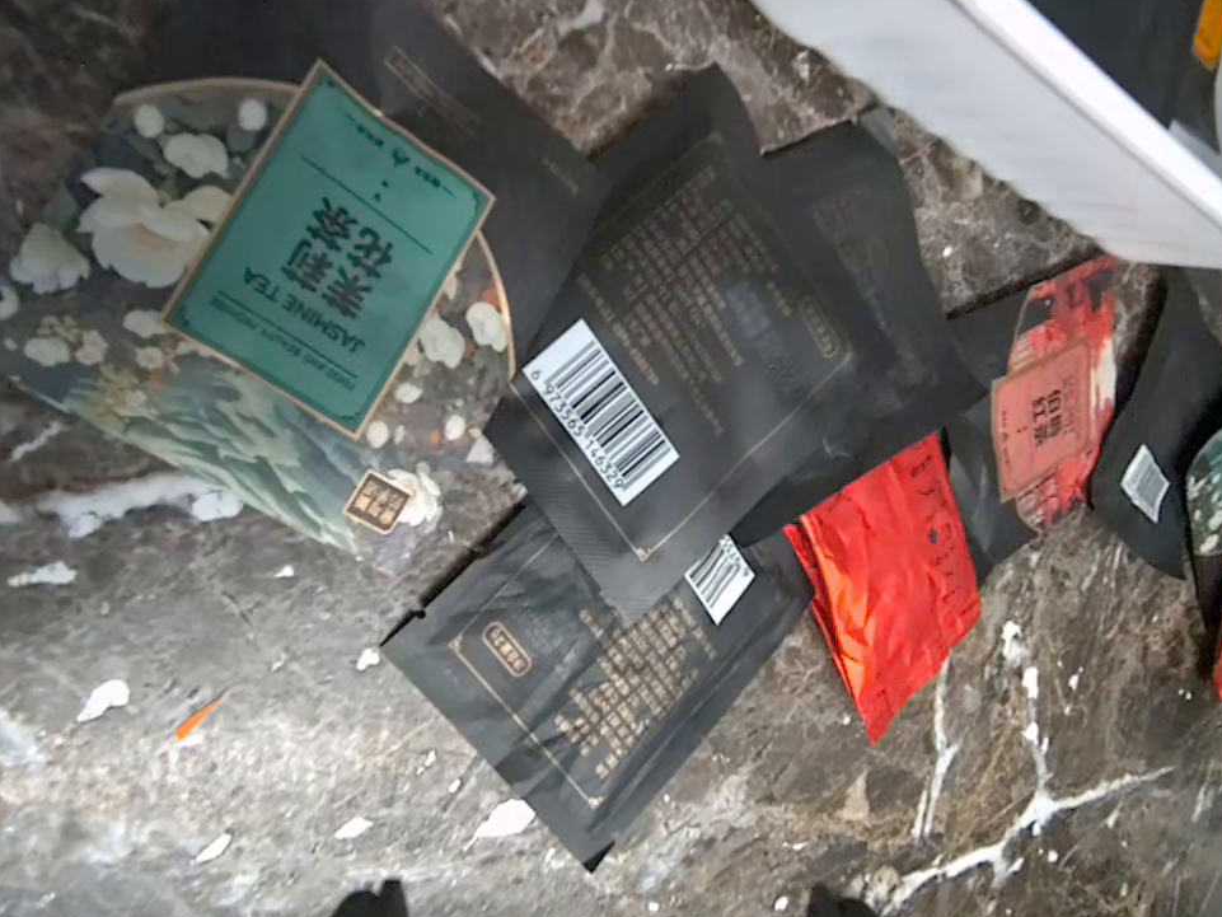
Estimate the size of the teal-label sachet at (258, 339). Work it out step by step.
Physical size ≈ 9.5 cm
Edges: (136, 496), (479, 59)
Size in pixels = √((479 - 136)² + (496 - 59)²) = 556 px
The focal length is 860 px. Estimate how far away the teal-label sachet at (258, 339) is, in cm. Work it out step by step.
Distance = focal length · physical size / size in pixels = 860 · 9.5 / 556 = 14.7 cm
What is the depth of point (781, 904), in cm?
24.7
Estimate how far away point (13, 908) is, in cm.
14.3
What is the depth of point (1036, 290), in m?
0.263
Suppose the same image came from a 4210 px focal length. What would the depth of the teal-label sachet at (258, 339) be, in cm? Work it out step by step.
Distance = focal length · physical size / size in pixels = 4210 · 9.5 / 556 = 71.9 cm
